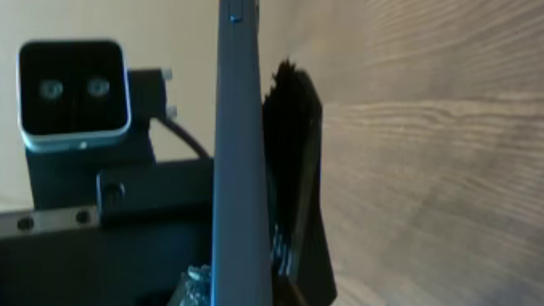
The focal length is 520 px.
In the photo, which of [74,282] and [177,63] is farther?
[177,63]

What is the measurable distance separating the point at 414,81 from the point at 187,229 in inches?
11.85

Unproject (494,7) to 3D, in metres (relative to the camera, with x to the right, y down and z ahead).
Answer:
(0.146, -0.096, 0.340)

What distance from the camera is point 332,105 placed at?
0.61m

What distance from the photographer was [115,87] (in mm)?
206

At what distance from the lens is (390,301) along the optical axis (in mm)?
419

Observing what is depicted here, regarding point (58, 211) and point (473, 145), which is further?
point (473, 145)

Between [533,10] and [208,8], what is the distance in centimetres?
63.9

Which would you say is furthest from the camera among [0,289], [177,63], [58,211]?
[177,63]

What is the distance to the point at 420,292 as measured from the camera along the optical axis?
378mm

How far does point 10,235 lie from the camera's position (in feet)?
0.54

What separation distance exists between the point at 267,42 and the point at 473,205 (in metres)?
0.63

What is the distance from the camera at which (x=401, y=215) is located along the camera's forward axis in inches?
16.57

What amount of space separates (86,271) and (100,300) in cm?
1.1

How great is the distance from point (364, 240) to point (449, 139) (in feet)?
0.48

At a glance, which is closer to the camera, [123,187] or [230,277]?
[230,277]

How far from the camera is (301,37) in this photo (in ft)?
2.56

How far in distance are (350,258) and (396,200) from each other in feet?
0.32

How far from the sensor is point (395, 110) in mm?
455

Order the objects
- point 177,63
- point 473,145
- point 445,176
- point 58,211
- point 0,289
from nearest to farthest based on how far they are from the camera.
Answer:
point 0,289 < point 58,211 < point 473,145 < point 445,176 < point 177,63

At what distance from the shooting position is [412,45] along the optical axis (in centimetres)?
44.2

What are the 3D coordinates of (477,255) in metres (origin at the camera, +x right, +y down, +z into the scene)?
(0.124, 0.061, 0.326)

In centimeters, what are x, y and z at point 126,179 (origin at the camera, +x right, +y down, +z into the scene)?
(-5.1, 0.9, 18.1)
